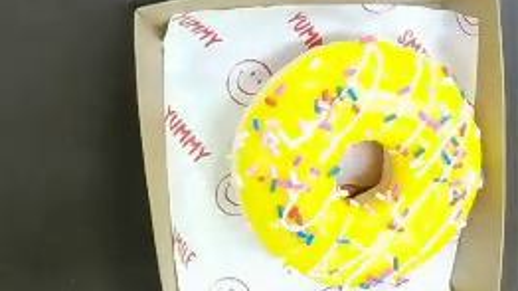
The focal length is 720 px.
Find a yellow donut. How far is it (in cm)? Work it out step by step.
Position in the image: (350, 92)
Opposite edges: (257, 235), (459, 89)
Size in pixels = sqrt((459 - 257)^2 + (235 - 89)^2) = 249 px
Actual size ≈ 9.1 cm
Distance = focal length * actual size / size in pixels = 720 * 9.1 / 249 = 26.3 cm
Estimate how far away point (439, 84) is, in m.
0.249
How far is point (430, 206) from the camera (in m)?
0.255
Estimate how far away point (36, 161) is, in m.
0.273
